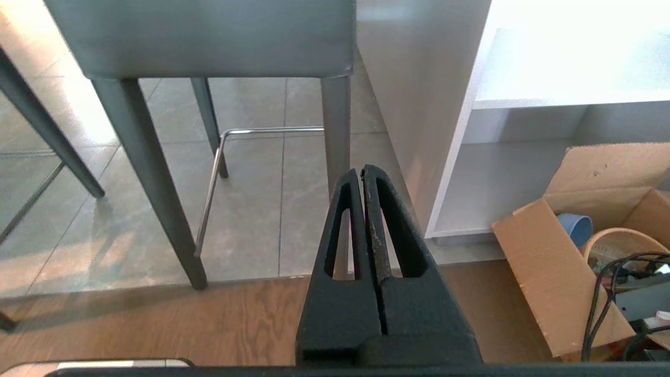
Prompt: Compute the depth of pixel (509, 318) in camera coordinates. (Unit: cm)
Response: 74.4

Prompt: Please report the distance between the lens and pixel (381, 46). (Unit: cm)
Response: 115.0

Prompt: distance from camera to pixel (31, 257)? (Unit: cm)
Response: 85.9

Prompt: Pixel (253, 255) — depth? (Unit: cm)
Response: 86.8

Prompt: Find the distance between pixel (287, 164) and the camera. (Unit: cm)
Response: 113.3

